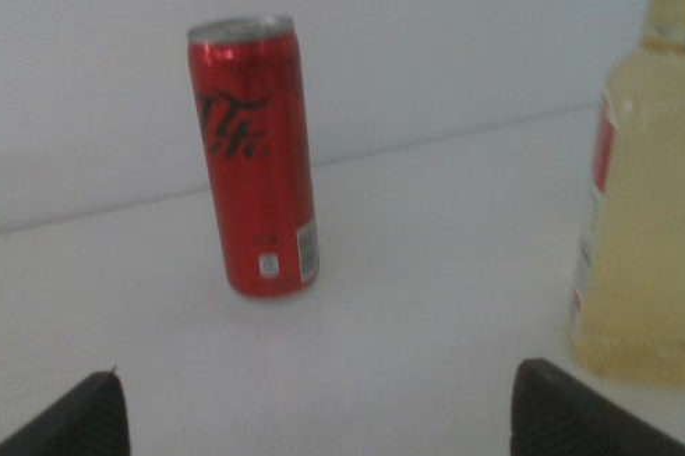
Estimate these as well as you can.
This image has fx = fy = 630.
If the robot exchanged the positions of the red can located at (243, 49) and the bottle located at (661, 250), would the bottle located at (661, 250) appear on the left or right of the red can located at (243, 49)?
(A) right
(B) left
B

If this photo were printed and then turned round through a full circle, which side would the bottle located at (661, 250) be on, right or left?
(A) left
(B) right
B

